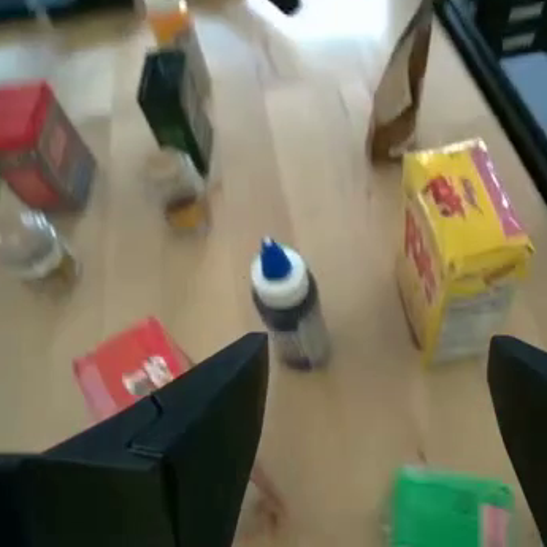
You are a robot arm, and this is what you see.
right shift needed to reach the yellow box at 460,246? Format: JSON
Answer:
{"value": true}
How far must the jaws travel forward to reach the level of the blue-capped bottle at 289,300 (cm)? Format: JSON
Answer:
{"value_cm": 13.7}
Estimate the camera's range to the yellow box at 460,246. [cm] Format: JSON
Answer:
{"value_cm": 22.1}
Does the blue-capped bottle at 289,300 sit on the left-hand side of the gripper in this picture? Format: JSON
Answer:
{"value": true}
